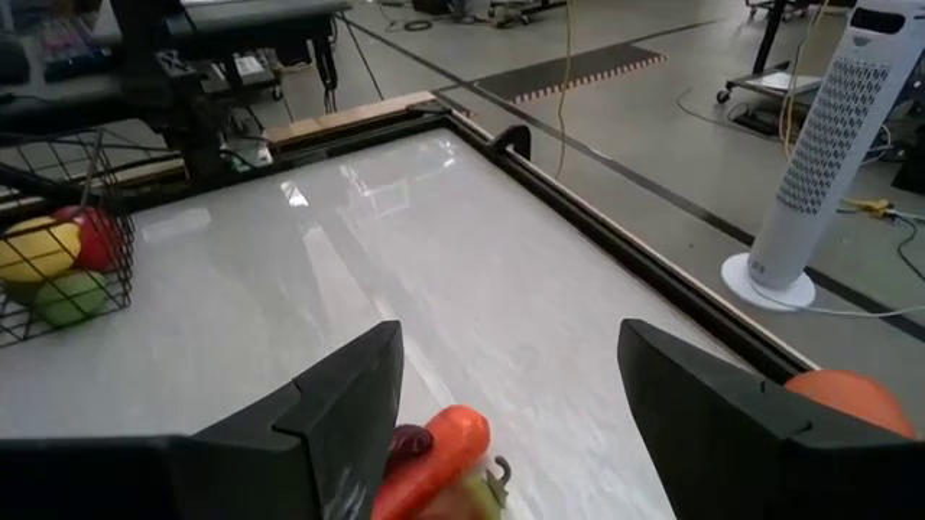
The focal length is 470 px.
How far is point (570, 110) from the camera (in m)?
3.010
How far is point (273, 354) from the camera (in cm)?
42.4
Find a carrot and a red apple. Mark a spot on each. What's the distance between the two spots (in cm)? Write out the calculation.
Carrot: at (457, 426), depth ≈ 32.0 cm
Red apple: at (101, 236), depth ≈ 49.2 cm
Difference across the image ≈ 40.7 cm
Depth difference = 49.2 - 32.0 = 17.2 cm
Total distance = sqrt(difference across the image^2 + depth difference^2) = sqrt(40.7^2 + 17.2^2) = 44.2 cm
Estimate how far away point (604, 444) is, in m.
0.341
